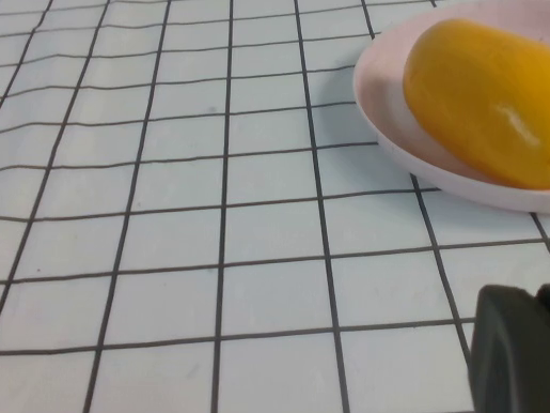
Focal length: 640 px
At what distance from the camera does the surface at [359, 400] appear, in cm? approximately 24.0 centimetres
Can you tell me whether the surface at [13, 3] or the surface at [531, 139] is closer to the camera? the surface at [531, 139]
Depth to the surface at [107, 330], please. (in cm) approximately 27.6 centimetres
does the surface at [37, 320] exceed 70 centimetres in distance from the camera no
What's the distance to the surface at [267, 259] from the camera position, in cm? approximately 29.5 centimetres
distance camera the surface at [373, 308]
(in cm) approximately 26.9 centimetres
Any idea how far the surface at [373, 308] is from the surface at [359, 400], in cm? approximately 4.2 centimetres
